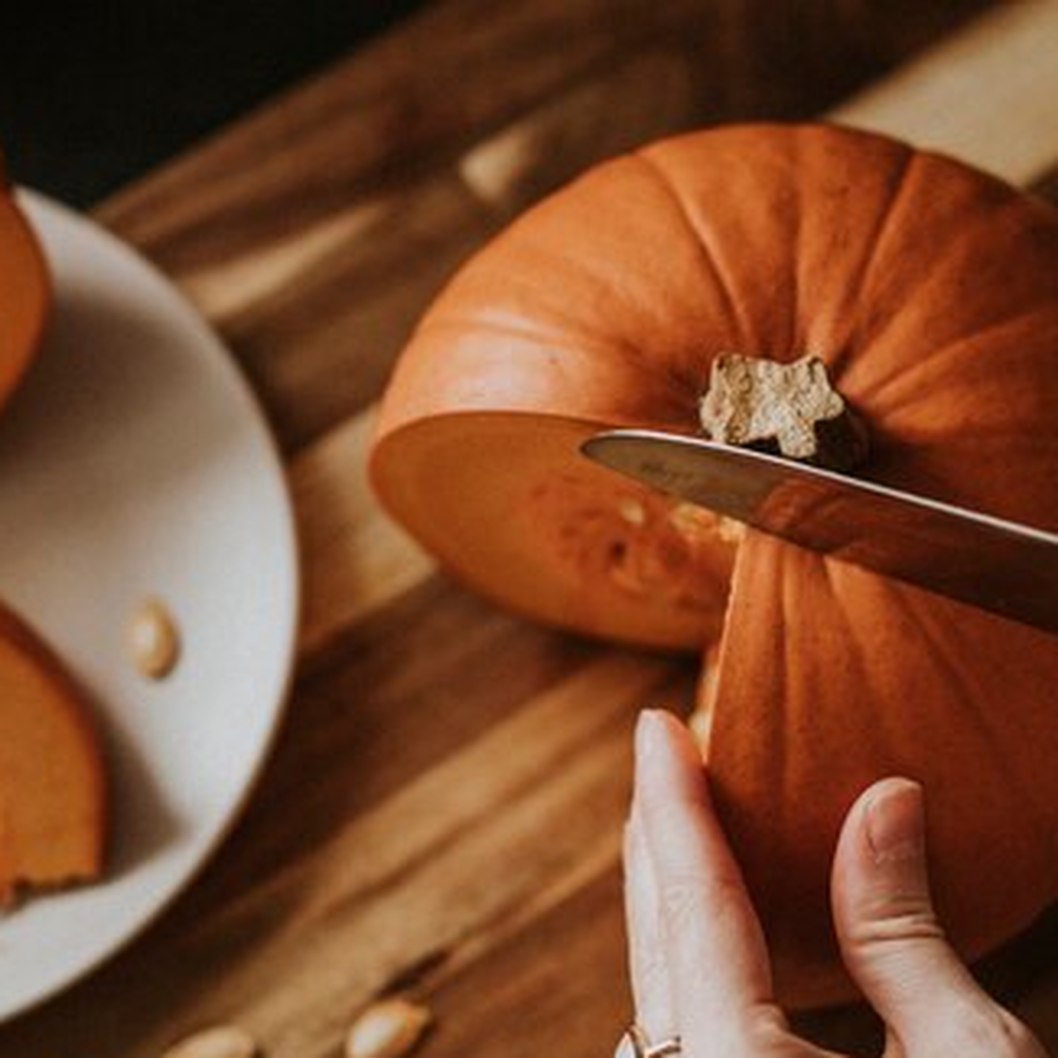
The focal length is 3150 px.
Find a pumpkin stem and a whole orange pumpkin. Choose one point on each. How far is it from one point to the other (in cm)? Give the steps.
Pumpkin stem: pixel (782, 411), depth ≈ 71.2 cm
Whole orange pumpkin: pixel (782, 620), depth ≈ 72.5 cm
Offset across the image ≈ 4.7 cm
Depth offset = 72.5 - 71.2 = 1.3 cm
Distance = √(offset across the image² + depth offset²) = √(4.7² + 1.3²) = 4.9 cm
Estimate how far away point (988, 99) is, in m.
0.892
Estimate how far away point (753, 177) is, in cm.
76.0
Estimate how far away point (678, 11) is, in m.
0.898
